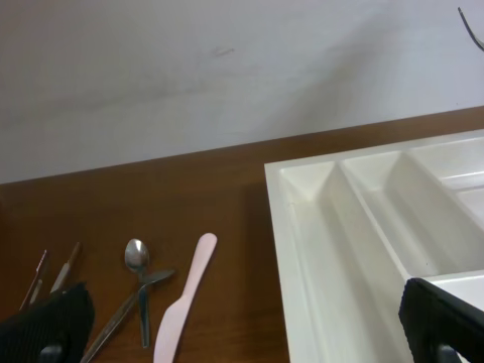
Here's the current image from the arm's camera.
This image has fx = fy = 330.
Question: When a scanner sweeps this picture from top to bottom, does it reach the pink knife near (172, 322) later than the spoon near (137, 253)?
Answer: yes

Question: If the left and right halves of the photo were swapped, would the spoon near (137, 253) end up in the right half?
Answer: yes

